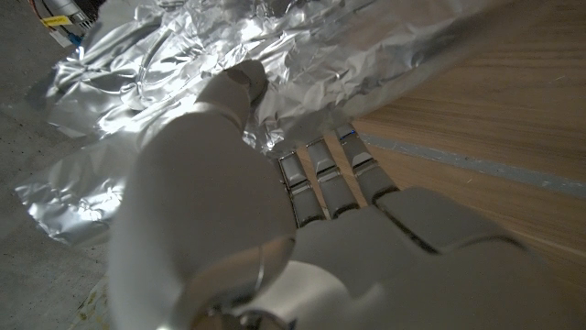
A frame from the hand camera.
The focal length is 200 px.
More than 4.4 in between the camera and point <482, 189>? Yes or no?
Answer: Yes.
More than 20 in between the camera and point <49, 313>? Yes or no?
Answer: Yes.
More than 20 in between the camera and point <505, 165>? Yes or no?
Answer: No.
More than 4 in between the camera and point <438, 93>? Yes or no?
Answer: Yes.
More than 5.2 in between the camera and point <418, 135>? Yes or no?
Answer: Yes.
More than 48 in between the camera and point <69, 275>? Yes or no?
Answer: No.
